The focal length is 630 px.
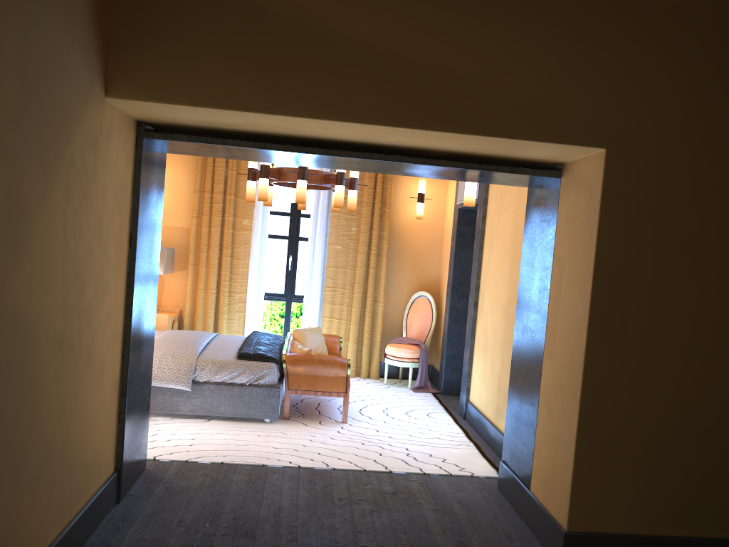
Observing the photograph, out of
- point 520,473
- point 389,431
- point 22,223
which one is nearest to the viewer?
point 22,223

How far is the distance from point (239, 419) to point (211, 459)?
1070 millimetres

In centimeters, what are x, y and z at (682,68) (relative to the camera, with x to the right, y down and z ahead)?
(163, -112, 323)

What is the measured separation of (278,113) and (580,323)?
1.90m

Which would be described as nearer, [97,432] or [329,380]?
[97,432]

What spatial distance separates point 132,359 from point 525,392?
2.45m

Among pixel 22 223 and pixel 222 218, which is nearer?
pixel 22 223

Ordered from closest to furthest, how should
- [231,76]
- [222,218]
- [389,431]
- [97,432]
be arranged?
[231,76] < [97,432] < [389,431] < [222,218]

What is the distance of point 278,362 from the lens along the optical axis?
5626mm

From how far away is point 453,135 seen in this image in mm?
3208

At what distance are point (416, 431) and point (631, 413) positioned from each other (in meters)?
2.61

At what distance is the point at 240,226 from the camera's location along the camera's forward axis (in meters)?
7.66

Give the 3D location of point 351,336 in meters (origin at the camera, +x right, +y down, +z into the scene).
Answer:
(-0.16, 0.61, 7.79)

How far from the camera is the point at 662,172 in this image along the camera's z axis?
10.7ft

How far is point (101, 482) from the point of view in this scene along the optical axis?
3413 millimetres

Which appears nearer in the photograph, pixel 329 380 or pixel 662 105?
pixel 662 105

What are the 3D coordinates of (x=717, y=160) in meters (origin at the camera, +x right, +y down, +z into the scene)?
(1.83, -0.65, 3.28)

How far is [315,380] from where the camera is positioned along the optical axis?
18.7 ft

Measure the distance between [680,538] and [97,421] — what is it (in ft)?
10.3

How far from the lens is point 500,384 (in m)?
5.33

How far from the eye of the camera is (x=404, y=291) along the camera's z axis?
8039 mm

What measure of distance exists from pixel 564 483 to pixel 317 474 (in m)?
1.75

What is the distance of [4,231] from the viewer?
83.4 inches
